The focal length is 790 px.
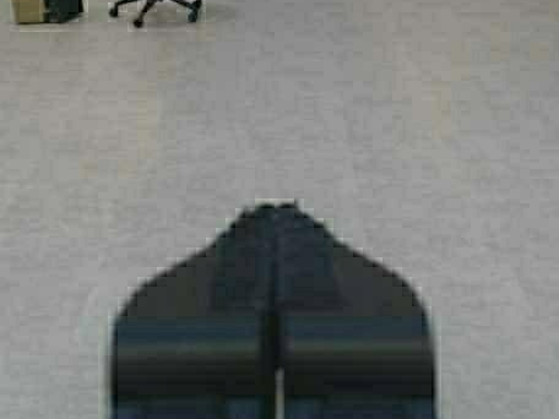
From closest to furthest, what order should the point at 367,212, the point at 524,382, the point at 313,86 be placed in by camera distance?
the point at 524,382 → the point at 367,212 → the point at 313,86

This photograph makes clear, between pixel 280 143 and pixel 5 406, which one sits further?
pixel 280 143

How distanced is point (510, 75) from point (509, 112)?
0.548 m

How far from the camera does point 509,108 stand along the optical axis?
3550 mm

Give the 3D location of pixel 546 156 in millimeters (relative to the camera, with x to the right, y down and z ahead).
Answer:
(1045, -209, 3070)

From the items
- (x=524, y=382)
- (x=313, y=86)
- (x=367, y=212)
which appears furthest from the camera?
(x=313, y=86)

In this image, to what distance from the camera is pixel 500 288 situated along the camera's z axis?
2.250m

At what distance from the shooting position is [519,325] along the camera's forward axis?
209.5cm

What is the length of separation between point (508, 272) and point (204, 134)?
4.959 feet

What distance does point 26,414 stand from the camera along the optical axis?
6.185ft

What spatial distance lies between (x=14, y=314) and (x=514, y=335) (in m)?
1.362

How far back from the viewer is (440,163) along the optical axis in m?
3.024

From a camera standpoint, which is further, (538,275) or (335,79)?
(335,79)

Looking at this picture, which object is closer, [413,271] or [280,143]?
[413,271]

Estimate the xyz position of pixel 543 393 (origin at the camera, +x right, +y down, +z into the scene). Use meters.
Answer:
(0.621, 0.436, 1.860)

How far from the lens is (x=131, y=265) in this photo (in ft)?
8.012

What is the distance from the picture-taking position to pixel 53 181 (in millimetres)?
2988

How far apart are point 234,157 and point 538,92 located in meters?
1.576

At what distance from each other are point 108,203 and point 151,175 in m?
0.255

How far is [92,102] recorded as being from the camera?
374.8 centimetres

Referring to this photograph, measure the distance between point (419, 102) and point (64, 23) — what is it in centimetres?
255.6

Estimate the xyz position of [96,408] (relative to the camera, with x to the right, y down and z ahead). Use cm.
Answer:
(-42.7, 46.5, 188.2)

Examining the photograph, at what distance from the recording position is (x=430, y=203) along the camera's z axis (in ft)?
8.920
